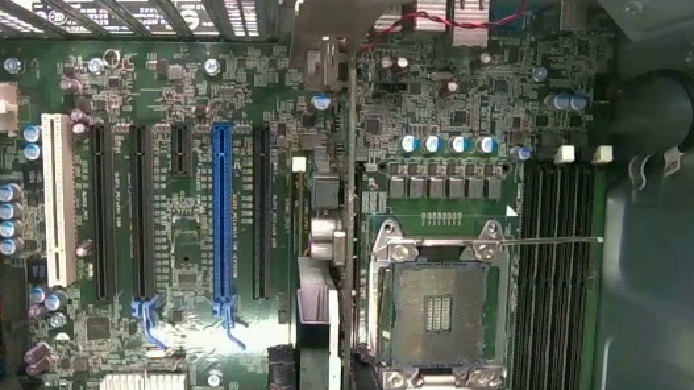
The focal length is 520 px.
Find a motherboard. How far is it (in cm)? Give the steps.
Position in the image: (173, 171)
Endpoints: (3, 248), (597, 224)
Size in pixels = √((597 − 3)² + (248 − 224)²) = 594 px
Physical size ≈ 31.2 cm
Distance = focal length × physical size / size in pixels = 520 × 31.2 / 594 = 27.3 cm
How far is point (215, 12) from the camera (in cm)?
20.9
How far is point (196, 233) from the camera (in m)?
0.27
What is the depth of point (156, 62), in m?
0.26
